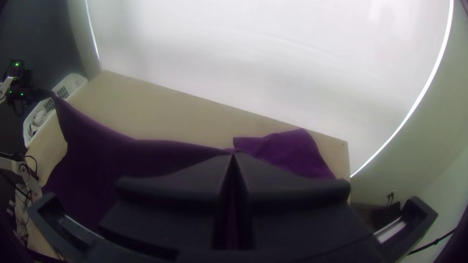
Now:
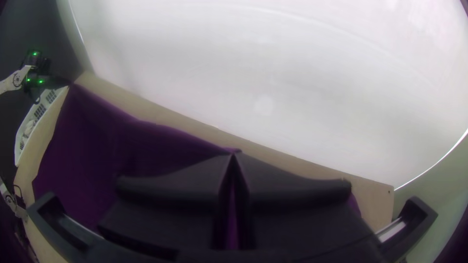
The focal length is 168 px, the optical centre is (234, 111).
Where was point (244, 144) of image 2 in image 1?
[241, 111]
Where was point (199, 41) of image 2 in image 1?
[211, 52]
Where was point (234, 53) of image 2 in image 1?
[233, 60]
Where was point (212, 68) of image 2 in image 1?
[218, 70]
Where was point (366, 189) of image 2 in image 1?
[324, 140]
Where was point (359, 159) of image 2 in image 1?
[322, 132]
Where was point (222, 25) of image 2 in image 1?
[227, 43]
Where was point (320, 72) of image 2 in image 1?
[284, 70]
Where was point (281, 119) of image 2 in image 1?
[262, 103]
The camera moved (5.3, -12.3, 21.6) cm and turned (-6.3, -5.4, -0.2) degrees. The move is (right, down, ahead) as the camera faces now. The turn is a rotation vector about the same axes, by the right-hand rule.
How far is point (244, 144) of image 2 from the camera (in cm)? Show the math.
Match in image 1: (241, 111)
Lens distortion: small
With the camera's turn undone = (241, 111) rotated by (6.3, 5.4, 0.2) degrees = (257, 92)
Disparity in y = 92 - 144 = -52 px
Pixels from centre = 92 - 111 = -19 px
Depth = (focal length * move down - pixels from centre * move ahead) / disparity = (168 * (-12.3) - (-19) * 21.6) / (-52) = (-2066.4 - (-410.4)) / (-52) = -1656 / (-52) = 31.8 cm
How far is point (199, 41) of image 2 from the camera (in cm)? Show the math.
Match in image 1: (211, 52)
Lens distortion: too large to triangulate
Depth: about 36.7 cm
